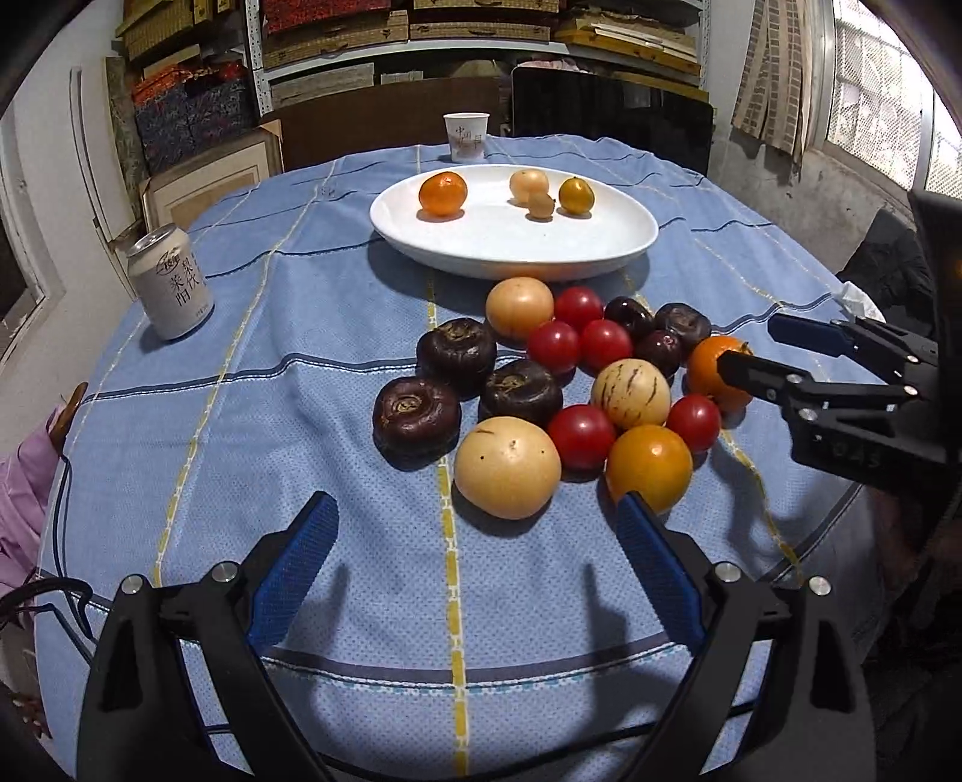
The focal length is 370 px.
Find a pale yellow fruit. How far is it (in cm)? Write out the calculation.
Position in the image: (505, 462)
Edge pixels: (462, 442), (553, 492)
Apparent span = √((553 - 462)² + (492 - 442)²) = 104 px
True span ≈ 4.0 cm
Depth = focal length · true span / apparent span = 370 · 4.0 / 104 = 14.2 cm
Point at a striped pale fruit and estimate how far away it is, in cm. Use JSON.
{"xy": [629, 389], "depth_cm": 15.5}
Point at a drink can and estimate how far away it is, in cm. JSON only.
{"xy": [178, 294], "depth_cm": 21.9}
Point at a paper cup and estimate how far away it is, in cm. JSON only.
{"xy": [469, 126], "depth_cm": 45.8}
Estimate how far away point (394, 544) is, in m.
0.141
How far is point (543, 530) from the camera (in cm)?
14.6
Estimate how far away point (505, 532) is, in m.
0.146
